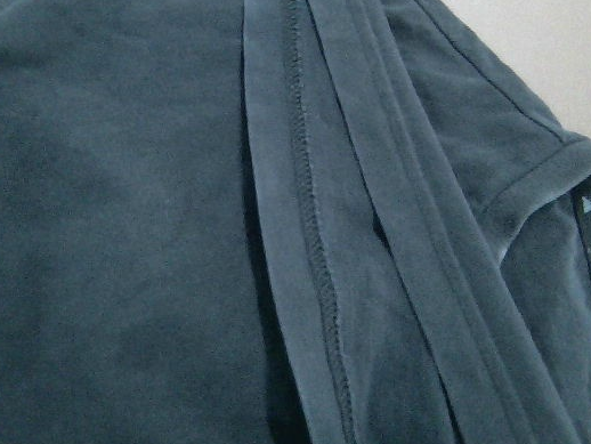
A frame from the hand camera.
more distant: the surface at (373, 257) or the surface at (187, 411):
surface at (373, 257)
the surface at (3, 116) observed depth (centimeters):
17.1
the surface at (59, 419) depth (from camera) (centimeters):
15.1
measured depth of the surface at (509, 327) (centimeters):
18.6
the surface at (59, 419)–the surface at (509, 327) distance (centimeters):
14.7
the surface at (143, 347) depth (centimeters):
16.0
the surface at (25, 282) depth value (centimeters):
16.0
